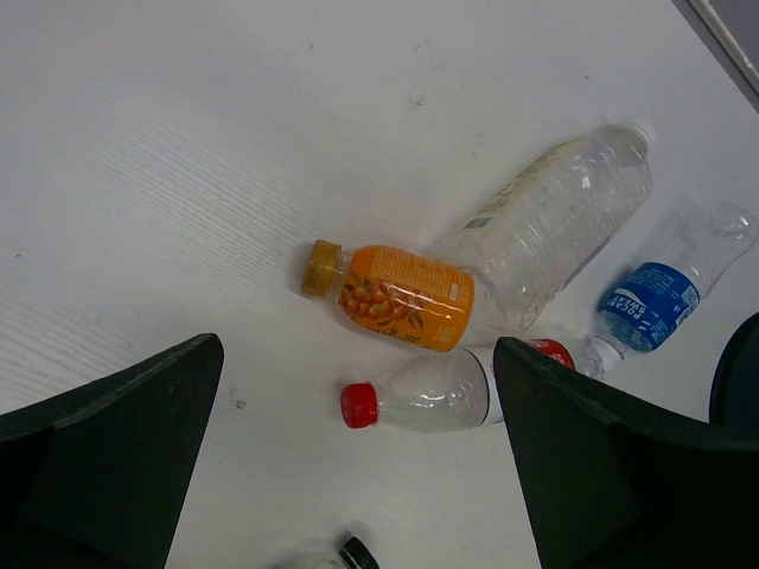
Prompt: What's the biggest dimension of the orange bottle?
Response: About 4.5 inches.

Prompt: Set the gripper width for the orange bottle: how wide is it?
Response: About 2.3 inches.

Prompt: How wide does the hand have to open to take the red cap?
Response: About 1.0 inches.

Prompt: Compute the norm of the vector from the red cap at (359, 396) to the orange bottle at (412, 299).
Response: About 3.1 inches.

